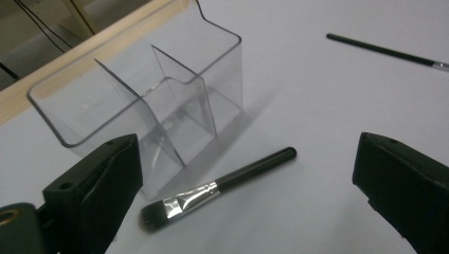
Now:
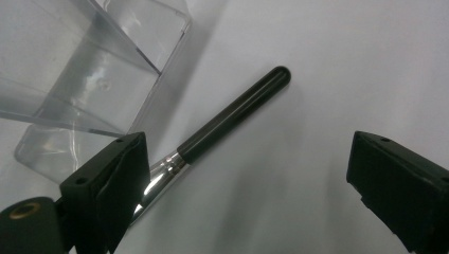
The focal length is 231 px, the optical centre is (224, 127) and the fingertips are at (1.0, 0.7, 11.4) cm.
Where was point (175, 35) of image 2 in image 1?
[231, 117]
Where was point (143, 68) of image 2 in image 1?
[208, 130]
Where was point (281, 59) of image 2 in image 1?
[293, 144]
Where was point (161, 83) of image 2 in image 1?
[215, 141]
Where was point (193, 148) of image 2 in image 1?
[225, 182]
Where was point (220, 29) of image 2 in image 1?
[259, 119]
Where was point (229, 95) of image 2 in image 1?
[255, 157]
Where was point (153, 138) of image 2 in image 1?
[200, 171]
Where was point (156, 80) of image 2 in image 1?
[212, 139]
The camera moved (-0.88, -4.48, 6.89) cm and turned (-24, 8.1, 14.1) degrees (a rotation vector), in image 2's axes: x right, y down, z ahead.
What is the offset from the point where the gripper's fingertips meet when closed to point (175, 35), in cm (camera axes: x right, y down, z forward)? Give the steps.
In image 1: (231, 117)
Lens distortion: small
With the camera's turn undone = (231, 117) rotated by (24, -8.1, -14.1) degrees = (181, 15)
Parallax in y = 15 − 35 = -20 px
Pixels from centre = 15 − 127 = -112 px
Depth = (focal length × move down − pixels from centre × move ahead) / parallax = (231 × (-4.48) − (-112) × 6.89) / (-20) = (-1034.88 − (-771.68)) / (-20) = -263.2 / (-20) = 13.2 cm
Right of the camera = (x − centre x) × depth / focal length = (175 − 224) × 13.2 / 231 = -2.8 cm
Down from the camera = (y − centre y) × depth / focal length = (35 − 127) × 13.2 / 231 = -5.3 cm
From the fingertips = (right, down, depth) − fingertips = (-2.8, -5.3, 13.2) − (1.0, 0.7, 11.4) = (-3.8, -6.0, 1.8) cm
Between the fingers? no
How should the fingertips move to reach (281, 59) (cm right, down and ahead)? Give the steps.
In image 1: (293, 144)
Lens distortion: small
With the camera's turn undone = (293, 144) rotated by (24, -8.1, -14.1) degrees = (252, 31)
Parallax in x = 252 − 281 = -29 px
Pixels from centre = 252 − 224 = 28 px
Depth = (focal length × move right − pixels from centre × move ahead) / parallax = (231 × (-0.88) − 28 × 6.89) / (-29) = (-203.28 − 192.92) / (-29) = -396.2 / (-29) = 13.7 cm
Right of the camera = (x − centre x) × depth / focal length = (281 − 224) × 13.7 / 231 = 3.4 cm
Down from the camera = (y − centre y) × depth / focal length = (59 − 127) × 13.7 / 231 = -4.0 cm
From the fingertips = (right, down, depth) − fingertips = (3.4, -4.0, 13.7) − (1.0, 0.7, 11.4) = (2.4, -4.7, 2.3) cm
Between the fingers? no
